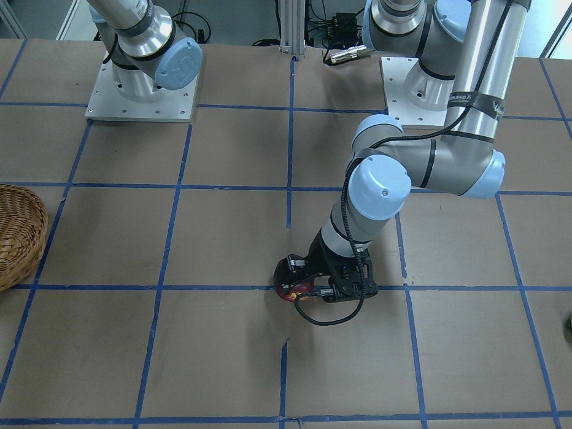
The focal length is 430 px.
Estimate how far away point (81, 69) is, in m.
1.126
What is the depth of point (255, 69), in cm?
115.9
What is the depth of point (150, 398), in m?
0.740
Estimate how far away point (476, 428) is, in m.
0.742
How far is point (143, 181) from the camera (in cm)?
96.0
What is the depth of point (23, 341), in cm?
77.6
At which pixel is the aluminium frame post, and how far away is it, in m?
(293, 12), 1.090 m
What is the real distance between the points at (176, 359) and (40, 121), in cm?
70.2
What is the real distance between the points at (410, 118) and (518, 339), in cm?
57.4
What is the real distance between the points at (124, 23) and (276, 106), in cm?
41.2
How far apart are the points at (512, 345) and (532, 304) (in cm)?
10.2
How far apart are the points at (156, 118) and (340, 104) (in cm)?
46.0
